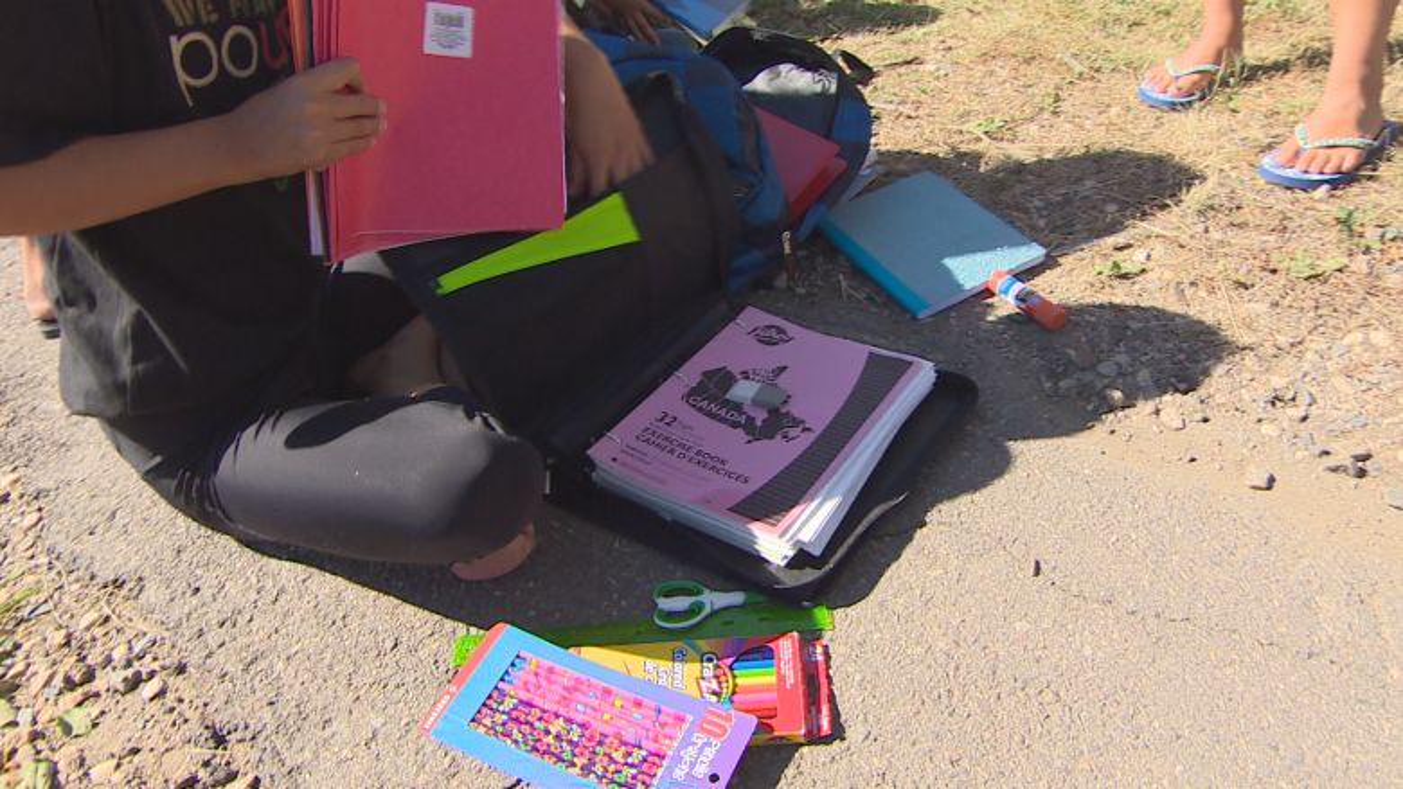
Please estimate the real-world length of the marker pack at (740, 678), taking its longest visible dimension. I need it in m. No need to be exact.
0.2

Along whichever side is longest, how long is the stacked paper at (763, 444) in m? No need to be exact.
0.3

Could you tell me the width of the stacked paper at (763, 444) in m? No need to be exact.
0.2

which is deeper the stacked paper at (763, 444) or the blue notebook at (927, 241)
blue notebook

